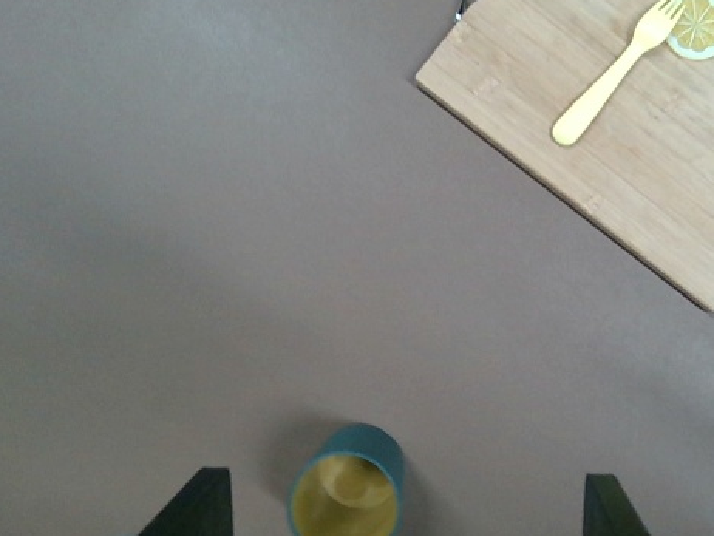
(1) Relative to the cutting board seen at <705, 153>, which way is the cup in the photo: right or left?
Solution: Left
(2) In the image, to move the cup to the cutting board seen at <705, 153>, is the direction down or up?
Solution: Up
